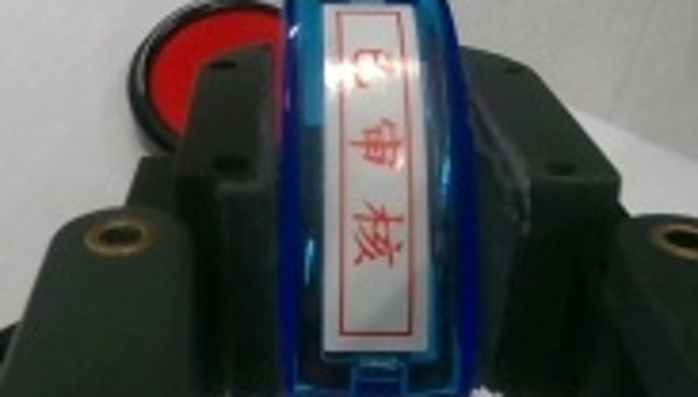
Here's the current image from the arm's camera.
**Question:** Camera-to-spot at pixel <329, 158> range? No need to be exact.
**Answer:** approx. 9 cm

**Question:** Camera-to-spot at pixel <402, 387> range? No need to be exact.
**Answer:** approx. 9 cm

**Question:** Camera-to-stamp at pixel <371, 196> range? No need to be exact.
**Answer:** approx. 9 cm

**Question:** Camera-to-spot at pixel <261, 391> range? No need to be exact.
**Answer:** approx. 9 cm

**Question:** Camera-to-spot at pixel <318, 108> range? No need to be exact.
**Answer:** approx. 9 cm

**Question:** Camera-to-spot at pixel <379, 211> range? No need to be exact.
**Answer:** approx. 9 cm

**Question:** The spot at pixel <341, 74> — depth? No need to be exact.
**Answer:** approx. 9 cm

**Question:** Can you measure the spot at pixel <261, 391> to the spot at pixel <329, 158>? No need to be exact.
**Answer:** approx. 3 cm

